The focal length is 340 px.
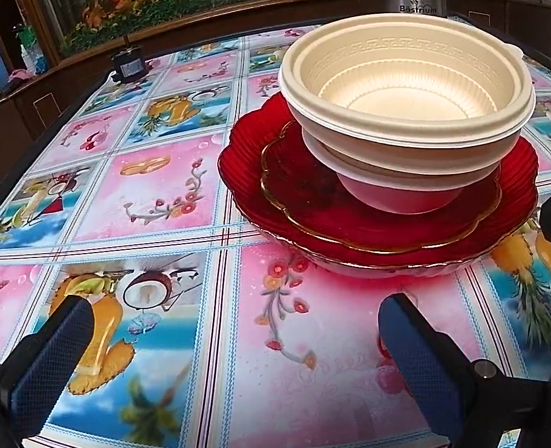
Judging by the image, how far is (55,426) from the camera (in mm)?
131

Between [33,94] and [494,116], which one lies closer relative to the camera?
[494,116]

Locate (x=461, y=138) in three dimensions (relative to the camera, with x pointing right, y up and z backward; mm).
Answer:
(76, 32, -119)

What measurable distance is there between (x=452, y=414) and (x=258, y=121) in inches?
8.89

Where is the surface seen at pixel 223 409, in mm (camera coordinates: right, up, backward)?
(-22, -88, -141)

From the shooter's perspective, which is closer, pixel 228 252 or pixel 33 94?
pixel 228 252

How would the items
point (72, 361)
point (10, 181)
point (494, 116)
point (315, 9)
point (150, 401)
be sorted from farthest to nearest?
point (315, 9) → point (10, 181) → point (150, 401) → point (494, 116) → point (72, 361)

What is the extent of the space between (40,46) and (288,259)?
1.568 metres

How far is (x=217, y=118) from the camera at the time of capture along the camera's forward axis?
1.167ft

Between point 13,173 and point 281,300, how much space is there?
42.7 centimetres

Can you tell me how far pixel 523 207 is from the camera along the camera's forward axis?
143mm

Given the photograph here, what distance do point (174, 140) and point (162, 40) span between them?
1.090 metres

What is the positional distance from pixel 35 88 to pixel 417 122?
1.600 meters

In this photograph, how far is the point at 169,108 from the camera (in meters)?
0.405

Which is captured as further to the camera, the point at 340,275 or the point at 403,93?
the point at 403,93

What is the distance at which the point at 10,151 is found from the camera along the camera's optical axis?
1.241 m

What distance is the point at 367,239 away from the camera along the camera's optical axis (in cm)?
18.2

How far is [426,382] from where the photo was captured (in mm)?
77

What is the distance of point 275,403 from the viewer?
0.141 meters

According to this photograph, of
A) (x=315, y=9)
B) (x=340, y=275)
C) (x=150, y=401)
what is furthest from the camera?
(x=315, y=9)

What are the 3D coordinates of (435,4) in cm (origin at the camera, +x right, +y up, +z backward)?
(29.3, 36.8, -44.9)

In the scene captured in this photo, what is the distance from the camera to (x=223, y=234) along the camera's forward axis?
0.747 ft

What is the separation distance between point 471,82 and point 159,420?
26.7cm
